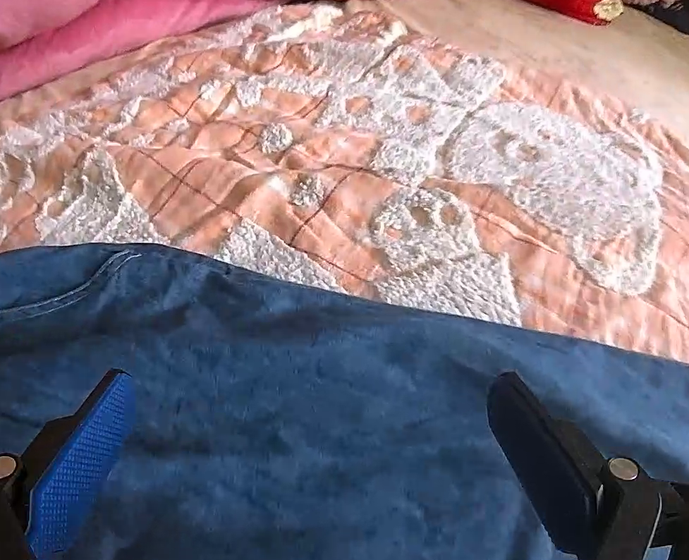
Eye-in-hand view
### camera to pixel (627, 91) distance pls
~0.460 metres

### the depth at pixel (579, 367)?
~0.183 metres

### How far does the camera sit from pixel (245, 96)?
~0.311 metres

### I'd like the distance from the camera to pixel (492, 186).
~0.266 metres

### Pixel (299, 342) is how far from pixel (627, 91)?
~0.572 metres

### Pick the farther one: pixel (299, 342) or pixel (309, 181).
pixel (309, 181)

